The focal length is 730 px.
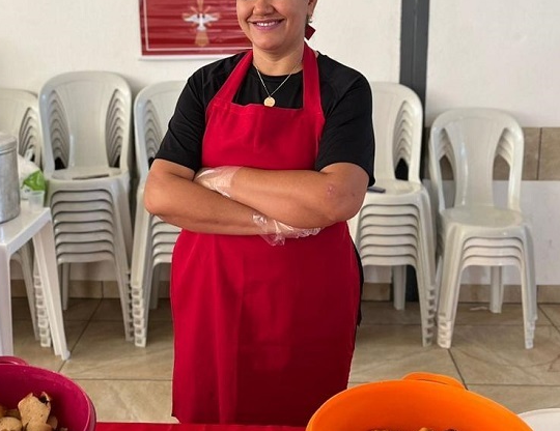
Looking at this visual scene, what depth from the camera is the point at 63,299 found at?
3.93 metres

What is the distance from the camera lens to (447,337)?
3.52m

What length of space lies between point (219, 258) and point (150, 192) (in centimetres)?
23

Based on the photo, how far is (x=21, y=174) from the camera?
3.15 meters

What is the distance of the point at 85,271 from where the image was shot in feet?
13.4

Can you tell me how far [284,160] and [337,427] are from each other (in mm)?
806

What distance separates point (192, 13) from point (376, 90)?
105cm

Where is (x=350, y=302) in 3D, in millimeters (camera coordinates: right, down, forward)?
(176, 218, 1834)

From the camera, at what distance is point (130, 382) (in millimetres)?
3184

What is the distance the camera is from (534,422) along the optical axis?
1.18 metres

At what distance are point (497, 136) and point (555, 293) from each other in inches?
38.3

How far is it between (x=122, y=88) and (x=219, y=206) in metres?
2.35

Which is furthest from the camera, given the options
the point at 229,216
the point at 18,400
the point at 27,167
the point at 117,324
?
the point at 117,324

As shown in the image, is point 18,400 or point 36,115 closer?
point 18,400

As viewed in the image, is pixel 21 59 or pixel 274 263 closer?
pixel 274 263

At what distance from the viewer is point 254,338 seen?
1759 millimetres

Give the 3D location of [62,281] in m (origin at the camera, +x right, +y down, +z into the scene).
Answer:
(-1.17, 0.36, 3.92)

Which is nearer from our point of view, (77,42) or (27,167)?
(27,167)

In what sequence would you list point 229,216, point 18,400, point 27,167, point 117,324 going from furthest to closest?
point 117,324
point 27,167
point 229,216
point 18,400

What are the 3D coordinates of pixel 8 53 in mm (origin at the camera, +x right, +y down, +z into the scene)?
(-1462, -875, 3886)

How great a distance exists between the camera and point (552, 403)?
302 centimetres

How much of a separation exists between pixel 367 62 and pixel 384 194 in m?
0.78

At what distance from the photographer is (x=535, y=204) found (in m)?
3.95
